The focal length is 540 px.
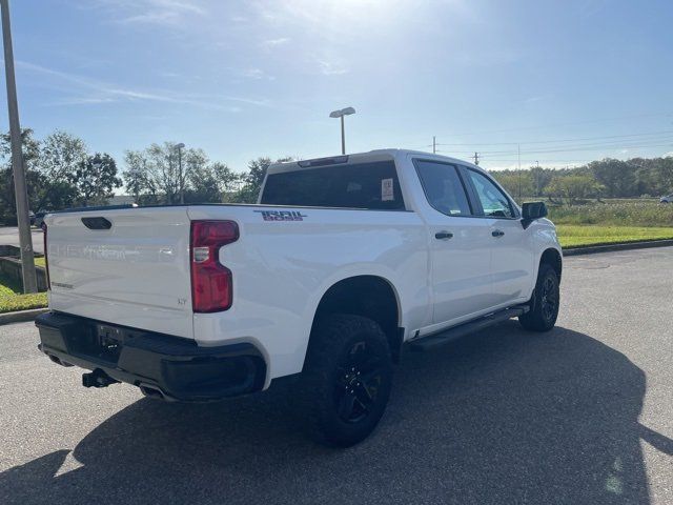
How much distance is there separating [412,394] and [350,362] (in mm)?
1172

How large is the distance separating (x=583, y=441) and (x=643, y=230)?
24.3 meters

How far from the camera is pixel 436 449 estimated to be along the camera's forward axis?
336cm

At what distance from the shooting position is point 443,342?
4195mm

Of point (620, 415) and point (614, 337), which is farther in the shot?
point (614, 337)

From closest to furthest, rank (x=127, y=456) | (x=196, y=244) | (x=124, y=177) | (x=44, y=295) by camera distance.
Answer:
(x=196, y=244) → (x=127, y=456) → (x=44, y=295) → (x=124, y=177)

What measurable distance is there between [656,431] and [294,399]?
7.85 feet

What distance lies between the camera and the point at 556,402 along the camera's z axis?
410 cm

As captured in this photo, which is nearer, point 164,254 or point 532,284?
point 164,254

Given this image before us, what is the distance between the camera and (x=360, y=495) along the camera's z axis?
288 centimetres

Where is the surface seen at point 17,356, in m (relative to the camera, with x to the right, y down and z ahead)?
(-3.30, 1.07, 5.61)

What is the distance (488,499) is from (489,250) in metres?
2.61

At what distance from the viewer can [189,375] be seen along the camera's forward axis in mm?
2693

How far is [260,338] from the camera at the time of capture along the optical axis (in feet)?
9.46

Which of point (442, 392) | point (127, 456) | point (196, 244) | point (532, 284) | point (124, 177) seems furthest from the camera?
point (124, 177)

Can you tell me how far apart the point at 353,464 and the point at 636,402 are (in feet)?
7.63

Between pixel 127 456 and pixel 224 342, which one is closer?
pixel 224 342

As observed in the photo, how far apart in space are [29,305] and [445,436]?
6523mm

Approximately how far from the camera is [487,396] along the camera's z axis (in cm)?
427

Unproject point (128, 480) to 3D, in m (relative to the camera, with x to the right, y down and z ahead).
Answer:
(-1.17, 1.28, 3.05)

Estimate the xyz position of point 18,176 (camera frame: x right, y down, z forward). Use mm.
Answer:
(-5756, -1379, 9820)

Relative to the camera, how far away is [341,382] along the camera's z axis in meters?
3.37

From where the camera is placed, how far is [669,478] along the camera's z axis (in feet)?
9.79
